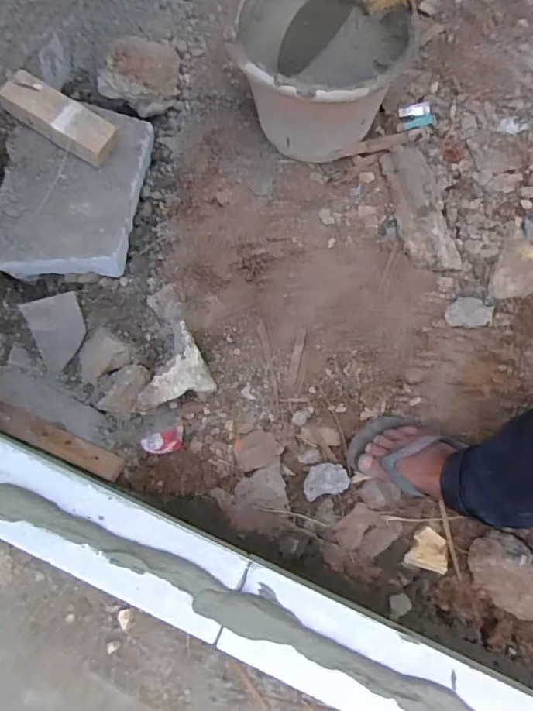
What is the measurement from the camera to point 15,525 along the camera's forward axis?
588mm

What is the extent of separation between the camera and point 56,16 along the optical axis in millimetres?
815

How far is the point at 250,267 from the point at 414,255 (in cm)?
25.3

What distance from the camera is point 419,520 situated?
2.685ft

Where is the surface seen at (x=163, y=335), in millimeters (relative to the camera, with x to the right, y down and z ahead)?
(-178, -34, 885)

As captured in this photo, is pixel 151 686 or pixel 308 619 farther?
pixel 151 686

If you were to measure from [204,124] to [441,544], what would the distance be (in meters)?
0.772

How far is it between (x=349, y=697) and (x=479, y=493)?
0.315 meters

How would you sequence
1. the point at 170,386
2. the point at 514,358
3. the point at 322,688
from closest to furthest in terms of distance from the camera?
the point at 322,688 → the point at 514,358 → the point at 170,386

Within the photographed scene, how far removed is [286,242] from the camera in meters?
0.778

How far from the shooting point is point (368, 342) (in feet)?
2.665

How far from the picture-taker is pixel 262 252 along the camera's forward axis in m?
0.789

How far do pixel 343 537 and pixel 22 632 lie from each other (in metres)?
1.100

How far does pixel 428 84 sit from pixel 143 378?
64.6cm

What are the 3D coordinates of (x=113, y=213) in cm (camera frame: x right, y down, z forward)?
(-24.3, -22.6, 81.3)

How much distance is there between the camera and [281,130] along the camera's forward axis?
729 mm

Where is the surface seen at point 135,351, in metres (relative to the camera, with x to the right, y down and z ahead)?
(-0.223, -0.007, 0.875)

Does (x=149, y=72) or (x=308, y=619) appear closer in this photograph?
(x=308, y=619)

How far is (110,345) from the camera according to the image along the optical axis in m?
0.862

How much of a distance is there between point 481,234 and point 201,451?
545 mm

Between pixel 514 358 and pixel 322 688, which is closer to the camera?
pixel 322 688

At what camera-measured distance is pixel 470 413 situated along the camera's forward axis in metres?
0.816

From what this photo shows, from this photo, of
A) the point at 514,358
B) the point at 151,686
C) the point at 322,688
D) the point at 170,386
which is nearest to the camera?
the point at 322,688
